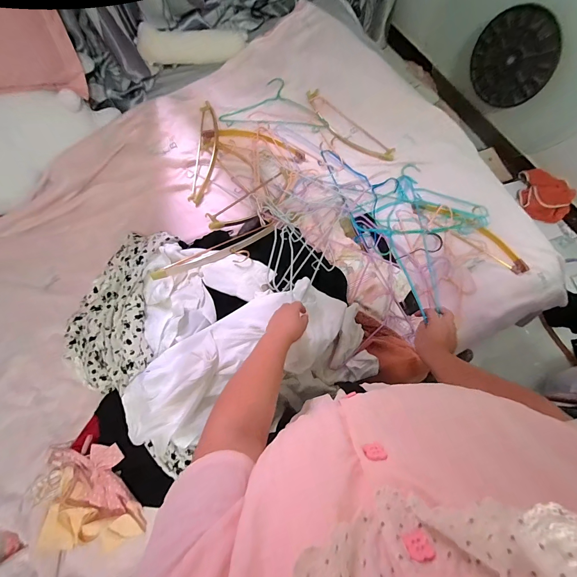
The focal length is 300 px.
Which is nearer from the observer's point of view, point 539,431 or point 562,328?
point 539,431

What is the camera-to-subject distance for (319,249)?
2.863ft

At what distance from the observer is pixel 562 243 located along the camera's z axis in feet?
4.215

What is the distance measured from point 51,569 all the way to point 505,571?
0.994m

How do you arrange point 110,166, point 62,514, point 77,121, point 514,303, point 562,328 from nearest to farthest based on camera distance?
point 62,514 < point 514,303 < point 77,121 < point 110,166 < point 562,328

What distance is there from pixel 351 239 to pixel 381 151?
1.054 ft

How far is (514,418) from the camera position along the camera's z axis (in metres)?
0.229

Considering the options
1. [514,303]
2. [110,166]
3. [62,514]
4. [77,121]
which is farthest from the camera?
[110,166]

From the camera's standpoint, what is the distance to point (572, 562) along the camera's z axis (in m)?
0.135

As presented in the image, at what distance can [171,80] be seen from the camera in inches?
42.56

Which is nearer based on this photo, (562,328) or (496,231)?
(496,231)

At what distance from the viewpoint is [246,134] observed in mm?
1017

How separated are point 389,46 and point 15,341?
1.921 m

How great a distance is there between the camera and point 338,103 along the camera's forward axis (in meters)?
1.017

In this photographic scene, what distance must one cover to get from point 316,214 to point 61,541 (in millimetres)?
1062

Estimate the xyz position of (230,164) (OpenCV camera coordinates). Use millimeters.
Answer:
(-195, -413, 1015)

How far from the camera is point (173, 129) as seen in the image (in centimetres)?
105.1

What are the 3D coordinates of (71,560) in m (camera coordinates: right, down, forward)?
(-0.524, 0.659, 0.736)

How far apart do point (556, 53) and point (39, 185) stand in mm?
1710

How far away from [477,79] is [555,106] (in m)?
0.303

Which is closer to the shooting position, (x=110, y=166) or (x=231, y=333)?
(x=231, y=333)

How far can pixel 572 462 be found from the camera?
0.182m

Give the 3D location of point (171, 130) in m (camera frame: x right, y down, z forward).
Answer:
(-0.405, -0.545, 1.049)
